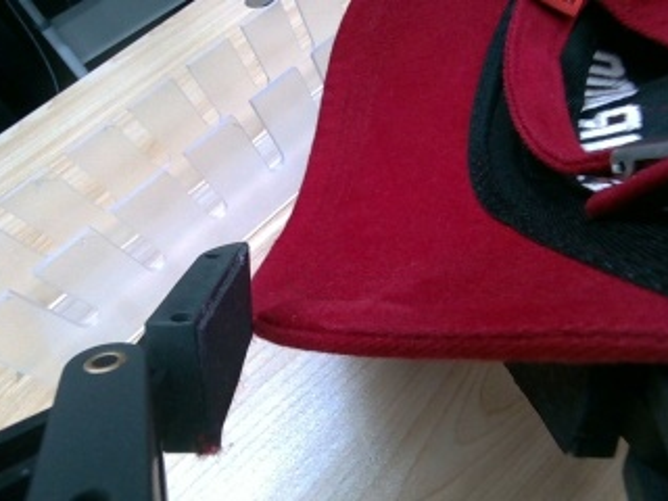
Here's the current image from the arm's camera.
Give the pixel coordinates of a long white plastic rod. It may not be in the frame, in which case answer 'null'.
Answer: null
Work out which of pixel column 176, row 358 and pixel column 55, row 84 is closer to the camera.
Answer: Pixel column 176, row 358 is closest.
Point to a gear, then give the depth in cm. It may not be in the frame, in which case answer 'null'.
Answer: null
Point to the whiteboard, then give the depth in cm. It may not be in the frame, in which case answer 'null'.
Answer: null
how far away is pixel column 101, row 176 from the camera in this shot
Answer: Depth: 23.9 cm.
